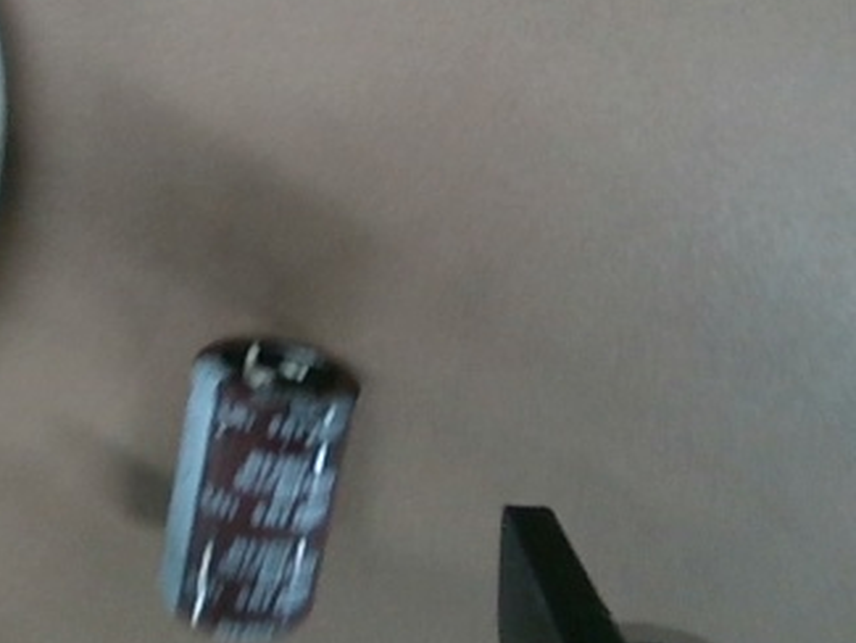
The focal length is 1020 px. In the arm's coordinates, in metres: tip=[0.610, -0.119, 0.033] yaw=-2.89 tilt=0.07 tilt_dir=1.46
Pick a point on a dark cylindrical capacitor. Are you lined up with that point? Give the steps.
Dark cylindrical capacitor: at (275, 404)
Where the gripper would land: (222, 524)
Offset right in the picture ≈ 0.010 m
Offset up in the picture ≈ 0.021 m
Picture right, in the arm's axes = (cos(yaw), sin(yaw)) = (cos(-2.89), sin(-2.89)) = (-0.969, -0.249)
Picture up, in the arm's axes = (-sin(yaw), cos(yaw)) = (0.249, -0.969)
Move = offset right × picture right + offset up × picture up = 0.010 × (-0.969, -0.249) + 0.021 × (0.249, -0.969) = (-0.004, -0.023) m
Goal = tip + move = (0.610, -0.119) + (-0.004, -0.023) = (0.606, -0.142) m
Distance to move = √((-0.004)² + (-0.023)²) = 0.023 m
Lined up (within 0.02 m)? 0.023 ≥ 0.02, so no
